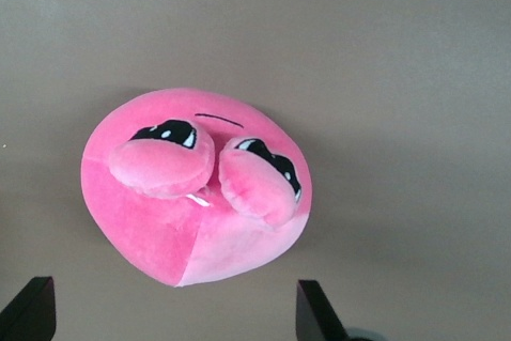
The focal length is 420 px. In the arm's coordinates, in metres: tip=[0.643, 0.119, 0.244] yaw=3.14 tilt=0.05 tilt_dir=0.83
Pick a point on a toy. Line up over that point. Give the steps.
Toy: at (197, 186)
Where the gripper would land: (194, 209)
Gap right in the image ≈ 0.004 m
Gap up in the image ≈ 0.025 m
Image right, in the arm's axes = (cos(yaw), sin(yaw)) = (cos(3.14), sin(3.14)) = (-1.000, 0.002)
Image up, in the arm's axes = (-sin(yaw), cos(yaw)) = (-0.002, -1.000)
Move = gap right × image right + gap up × image up = 0.004 × (-1.000, 0.002) + 0.025 × (-0.002, -1.000) = (-0.004, -0.025) m
New position = tip + move = (0.643, 0.119) + (-0.004, -0.025) = (0.639, 0.094) m
Length of the move = √((-0.004)² + (-0.025)²) = 0.025 m
Already lined up (within 0.02 m)? 0.025 ≥ 0.02, so no
